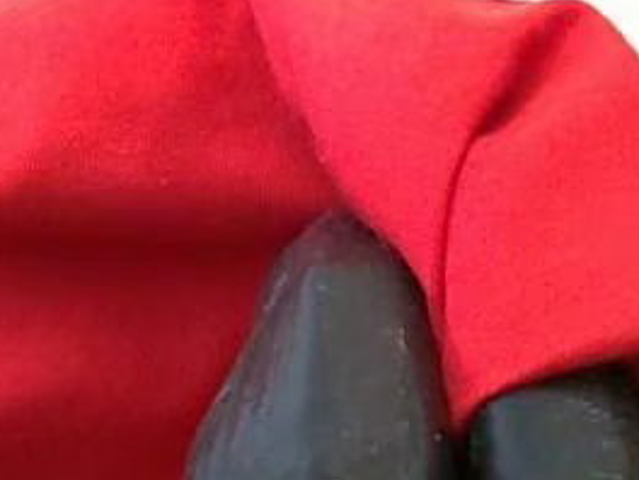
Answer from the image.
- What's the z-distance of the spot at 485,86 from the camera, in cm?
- 7.6 cm.
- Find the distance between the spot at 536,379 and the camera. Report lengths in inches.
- 2.4 in.
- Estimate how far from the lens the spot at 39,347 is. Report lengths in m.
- 0.093 m.
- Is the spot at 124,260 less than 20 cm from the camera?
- Yes.
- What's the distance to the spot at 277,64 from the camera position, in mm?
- 92 mm.
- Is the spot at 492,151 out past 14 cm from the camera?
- No.
